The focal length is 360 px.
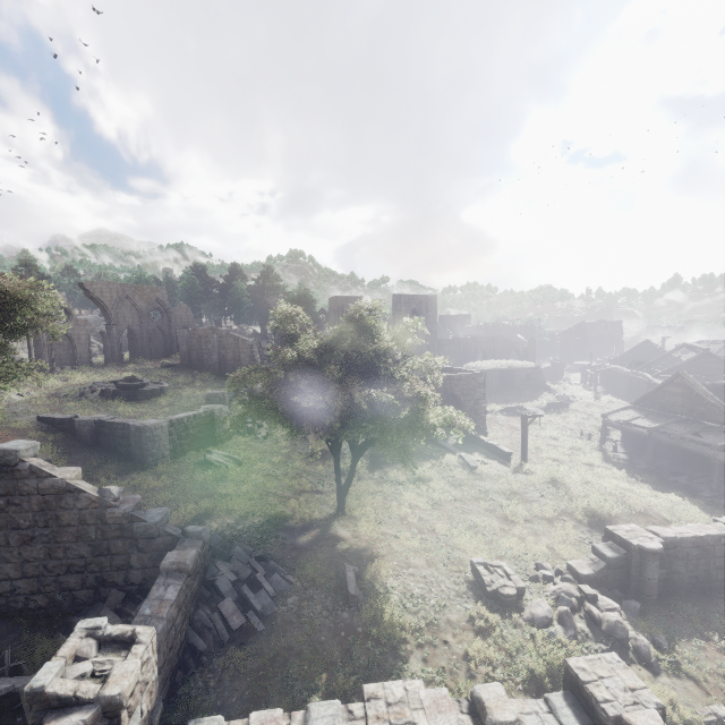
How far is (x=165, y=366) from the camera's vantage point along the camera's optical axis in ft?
143

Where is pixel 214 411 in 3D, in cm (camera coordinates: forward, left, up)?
(2372, 967, -322)

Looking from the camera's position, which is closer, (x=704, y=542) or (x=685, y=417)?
(x=704, y=542)

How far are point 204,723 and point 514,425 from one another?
104 ft

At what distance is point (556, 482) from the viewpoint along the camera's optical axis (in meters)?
20.4

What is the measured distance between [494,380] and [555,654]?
3459 cm

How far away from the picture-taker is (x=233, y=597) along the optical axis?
10.9 m

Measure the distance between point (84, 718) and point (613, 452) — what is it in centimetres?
3248

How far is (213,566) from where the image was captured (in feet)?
37.6

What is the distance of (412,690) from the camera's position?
24.7 feet

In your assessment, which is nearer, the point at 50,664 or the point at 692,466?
the point at 50,664

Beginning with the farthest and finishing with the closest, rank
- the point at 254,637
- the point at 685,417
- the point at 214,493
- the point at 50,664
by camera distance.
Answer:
the point at 685,417 → the point at 214,493 → the point at 254,637 → the point at 50,664

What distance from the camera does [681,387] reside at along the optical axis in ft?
81.6

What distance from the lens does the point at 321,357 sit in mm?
15109

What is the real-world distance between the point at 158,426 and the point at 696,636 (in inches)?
942

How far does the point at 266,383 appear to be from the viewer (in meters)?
13.9

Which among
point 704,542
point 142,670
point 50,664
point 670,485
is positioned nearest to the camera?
point 50,664

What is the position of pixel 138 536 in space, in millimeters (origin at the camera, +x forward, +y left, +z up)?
(10516, 6490, -5044)

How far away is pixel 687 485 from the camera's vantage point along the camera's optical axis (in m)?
21.9

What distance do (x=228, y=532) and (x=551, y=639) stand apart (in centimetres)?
1163

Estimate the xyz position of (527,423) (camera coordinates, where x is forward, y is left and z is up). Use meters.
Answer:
(24.28, -11.04, -4.06)

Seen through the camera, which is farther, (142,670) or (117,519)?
(117,519)

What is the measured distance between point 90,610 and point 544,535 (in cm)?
1703
